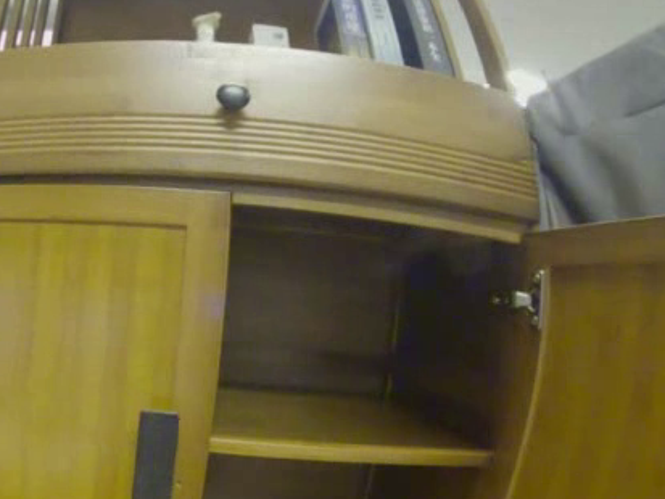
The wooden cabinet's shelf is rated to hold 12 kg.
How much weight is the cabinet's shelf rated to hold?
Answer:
The shelf is rated to hold 12 kg.
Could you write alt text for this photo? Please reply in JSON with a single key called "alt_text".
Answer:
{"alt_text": "A wooden cabinet with one door open on an empty shelf, a drawer above it, and books on top"}
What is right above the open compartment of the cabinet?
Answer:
A drawer with a dark round knob
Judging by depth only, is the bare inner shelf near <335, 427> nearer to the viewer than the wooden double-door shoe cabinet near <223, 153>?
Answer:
nope
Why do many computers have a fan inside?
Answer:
The fan moves air through the computer to carry heat away from parts such as the processor.
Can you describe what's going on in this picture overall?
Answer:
A wooden cabinet is seen up close, with its right door swung open to show an empty shelf and its left door shut. Above the doors is a grooved drawer front with a dark knob, and some books and small pale objects stand on top. Grey fabric hangs or rests off to the right.
